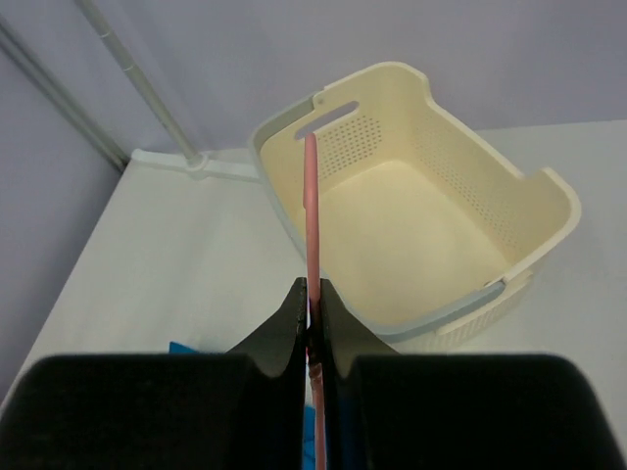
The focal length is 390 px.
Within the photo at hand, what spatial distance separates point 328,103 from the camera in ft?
1.886

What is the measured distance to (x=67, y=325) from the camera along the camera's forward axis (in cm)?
68.0

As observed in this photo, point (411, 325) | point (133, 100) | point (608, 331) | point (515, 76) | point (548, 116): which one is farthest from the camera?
point (133, 100)

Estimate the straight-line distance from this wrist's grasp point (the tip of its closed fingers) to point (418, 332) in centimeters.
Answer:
23.3

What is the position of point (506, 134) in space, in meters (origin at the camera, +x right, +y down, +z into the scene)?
(0.342, -0.189, 0.687)

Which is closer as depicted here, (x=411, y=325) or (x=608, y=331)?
(x=411, y=325)

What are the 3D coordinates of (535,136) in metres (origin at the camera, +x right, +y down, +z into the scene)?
(0.384, -0.181, 0.670)

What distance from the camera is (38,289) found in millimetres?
728

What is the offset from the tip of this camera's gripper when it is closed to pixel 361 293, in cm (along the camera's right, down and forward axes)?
(6.7, 6.2, 42.9)

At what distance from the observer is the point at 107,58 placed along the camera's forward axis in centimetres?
67.7

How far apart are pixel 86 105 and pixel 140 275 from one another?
1.250ft

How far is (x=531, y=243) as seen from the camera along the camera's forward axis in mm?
468

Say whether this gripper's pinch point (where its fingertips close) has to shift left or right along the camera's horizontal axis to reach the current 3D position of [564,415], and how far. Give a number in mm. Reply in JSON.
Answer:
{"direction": "right", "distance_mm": 21}

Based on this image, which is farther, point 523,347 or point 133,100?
point 133,100

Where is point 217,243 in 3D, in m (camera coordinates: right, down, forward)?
(-0.184, 0.007, 0.704)

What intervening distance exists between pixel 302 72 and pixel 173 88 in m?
0.250

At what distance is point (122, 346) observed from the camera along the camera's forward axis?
2.065 feet

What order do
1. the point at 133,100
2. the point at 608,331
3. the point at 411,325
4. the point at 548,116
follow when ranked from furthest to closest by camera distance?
the point at 133,100 > the point at 548,116 > the point at 608,331 > the point at 411,325

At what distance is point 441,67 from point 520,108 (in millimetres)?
166

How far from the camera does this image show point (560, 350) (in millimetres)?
479

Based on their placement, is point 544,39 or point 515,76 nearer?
point 544,39

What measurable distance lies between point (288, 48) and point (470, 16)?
10.79 inches

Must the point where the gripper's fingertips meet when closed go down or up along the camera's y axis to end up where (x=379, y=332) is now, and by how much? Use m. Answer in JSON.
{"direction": "down", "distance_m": 0.064}

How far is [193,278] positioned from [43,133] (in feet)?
1.380

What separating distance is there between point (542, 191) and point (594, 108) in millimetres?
355

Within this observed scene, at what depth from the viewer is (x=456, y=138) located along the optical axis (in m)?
0.524

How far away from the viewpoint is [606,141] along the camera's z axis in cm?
63.1
